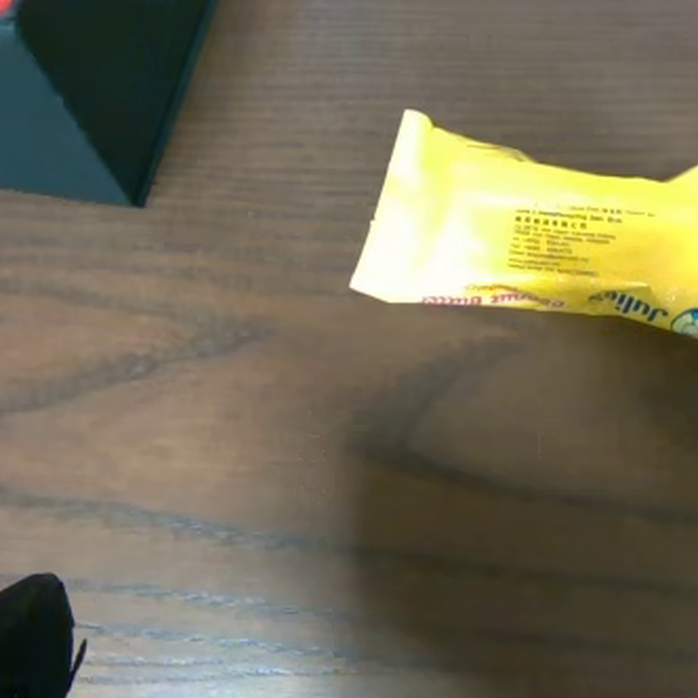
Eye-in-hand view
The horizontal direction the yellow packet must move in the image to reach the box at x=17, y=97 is left.
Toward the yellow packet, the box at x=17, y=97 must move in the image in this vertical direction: down.
